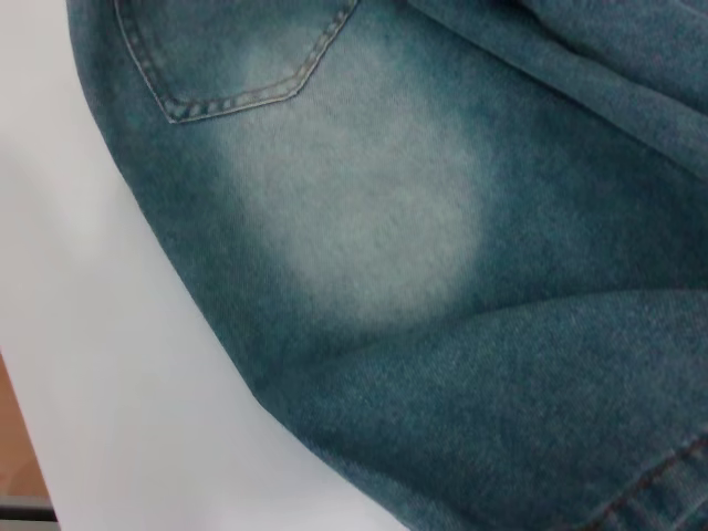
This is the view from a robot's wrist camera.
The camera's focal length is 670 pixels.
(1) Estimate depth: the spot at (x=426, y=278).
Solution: ~25.0 centimetres.
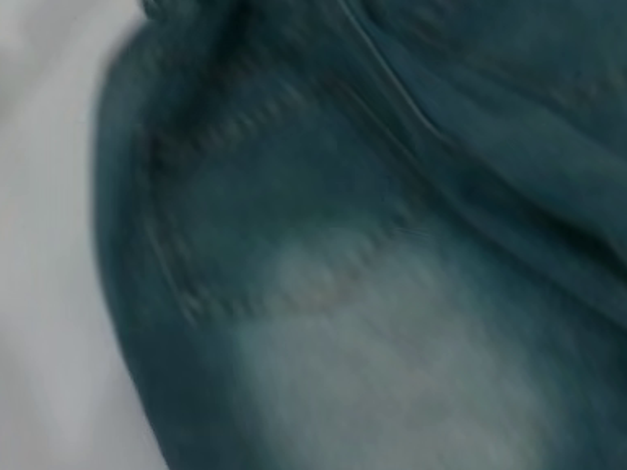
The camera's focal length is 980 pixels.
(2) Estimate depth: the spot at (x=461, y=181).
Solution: ~40.5 centimetres.
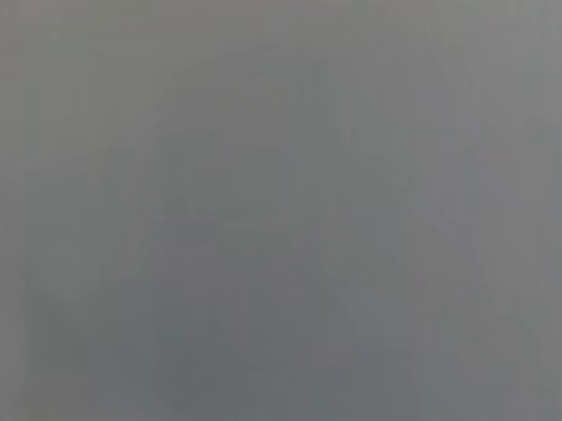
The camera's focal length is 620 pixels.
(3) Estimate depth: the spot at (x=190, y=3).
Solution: ~35.7 centimetres.
